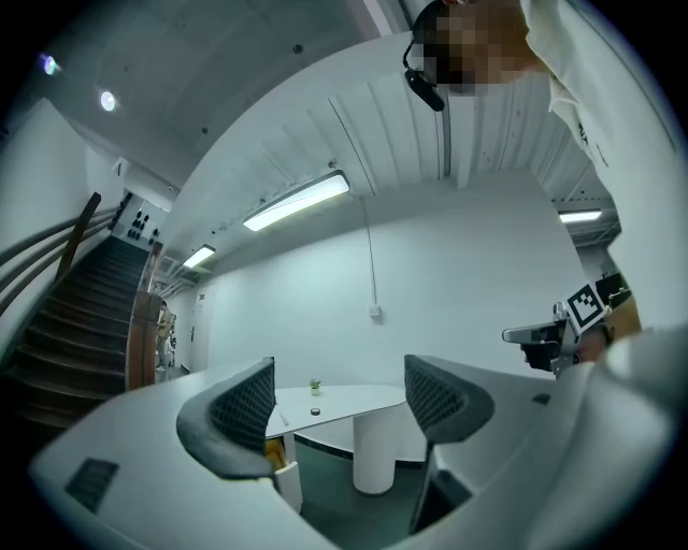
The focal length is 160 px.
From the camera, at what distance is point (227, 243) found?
2517mm

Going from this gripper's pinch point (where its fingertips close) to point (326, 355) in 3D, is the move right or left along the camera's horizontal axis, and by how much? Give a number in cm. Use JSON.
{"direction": "left", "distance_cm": 15.5}

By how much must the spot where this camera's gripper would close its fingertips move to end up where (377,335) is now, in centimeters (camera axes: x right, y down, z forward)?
(28.3, 42.7, 115.9)

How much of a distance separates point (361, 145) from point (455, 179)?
3.399 feet

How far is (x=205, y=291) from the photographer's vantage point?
9.836ft

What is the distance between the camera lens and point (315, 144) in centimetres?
115.2

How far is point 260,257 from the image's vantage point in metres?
2.320

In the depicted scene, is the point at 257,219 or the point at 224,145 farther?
the point at 257,219

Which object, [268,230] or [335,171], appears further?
[268,230]

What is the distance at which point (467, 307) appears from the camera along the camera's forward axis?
103.1cm

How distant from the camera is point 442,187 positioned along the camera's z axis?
139.3 centimetres

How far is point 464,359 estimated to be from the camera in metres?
0.930

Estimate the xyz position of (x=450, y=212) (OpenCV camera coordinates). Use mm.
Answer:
(1012, -608, 1288)

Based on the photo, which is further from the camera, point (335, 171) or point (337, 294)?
point (337, 294)

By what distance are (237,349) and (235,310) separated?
59.3 cm

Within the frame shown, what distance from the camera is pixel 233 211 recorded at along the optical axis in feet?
5.963

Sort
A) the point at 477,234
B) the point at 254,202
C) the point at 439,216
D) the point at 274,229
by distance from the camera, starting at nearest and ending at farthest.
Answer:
the point at 477,234 < the point at 439,216 < the point at 254,202 < the point at 274,229

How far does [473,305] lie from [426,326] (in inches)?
15.61

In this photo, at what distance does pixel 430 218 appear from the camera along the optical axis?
4.459 feet

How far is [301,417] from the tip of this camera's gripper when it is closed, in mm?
823

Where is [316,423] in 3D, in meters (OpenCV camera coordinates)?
(-0.114, 0.652, 0.570)

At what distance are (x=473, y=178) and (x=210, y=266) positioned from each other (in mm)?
4900

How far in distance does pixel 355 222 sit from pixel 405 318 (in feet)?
3.653

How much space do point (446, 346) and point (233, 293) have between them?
9.585 ft

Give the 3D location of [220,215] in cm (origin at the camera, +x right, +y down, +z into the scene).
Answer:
(-166.8, -85.3, 184.9)

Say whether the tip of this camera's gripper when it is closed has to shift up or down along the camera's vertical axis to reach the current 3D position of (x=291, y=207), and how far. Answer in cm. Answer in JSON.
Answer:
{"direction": "up", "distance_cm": 69.6}

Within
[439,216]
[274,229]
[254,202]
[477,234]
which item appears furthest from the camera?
[274,229]
